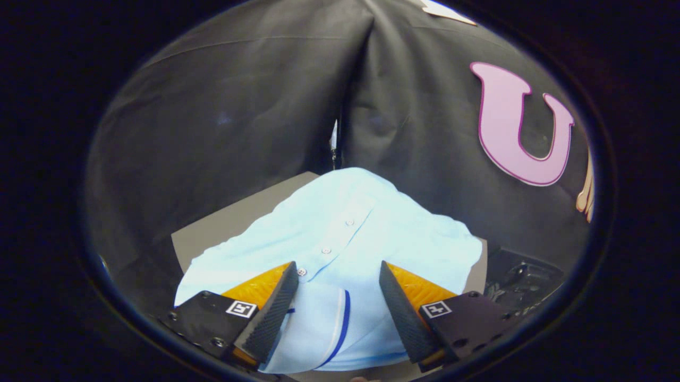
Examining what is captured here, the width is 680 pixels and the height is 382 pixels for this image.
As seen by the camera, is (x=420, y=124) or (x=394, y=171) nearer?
(x=420, y=124)

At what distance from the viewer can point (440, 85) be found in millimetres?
253

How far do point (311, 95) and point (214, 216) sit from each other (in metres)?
0.274

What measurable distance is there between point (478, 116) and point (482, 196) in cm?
21.3

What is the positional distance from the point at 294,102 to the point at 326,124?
0.316 feet

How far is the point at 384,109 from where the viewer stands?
0.355 metres

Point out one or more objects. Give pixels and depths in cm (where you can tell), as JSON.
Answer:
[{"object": "light blue shirt", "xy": [340, 233]}, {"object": "grey tabletop", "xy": [223, 223], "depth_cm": 19.5}]

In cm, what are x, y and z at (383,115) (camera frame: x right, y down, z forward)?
(9.2, -22.5, 36.6)

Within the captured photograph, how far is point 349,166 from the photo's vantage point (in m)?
0.456

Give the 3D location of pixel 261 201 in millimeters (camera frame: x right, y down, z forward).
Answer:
(-123, 6, 237)

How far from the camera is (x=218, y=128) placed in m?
0.180

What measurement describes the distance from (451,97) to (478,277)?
38.1cm

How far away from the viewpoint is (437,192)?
0.403 metres

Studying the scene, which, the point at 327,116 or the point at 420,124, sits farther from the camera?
the point at 420,124

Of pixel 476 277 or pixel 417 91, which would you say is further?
pixel 417 91

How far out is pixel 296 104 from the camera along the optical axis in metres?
0.241

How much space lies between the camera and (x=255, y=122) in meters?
0.215

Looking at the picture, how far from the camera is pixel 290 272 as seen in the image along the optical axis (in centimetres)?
12.1
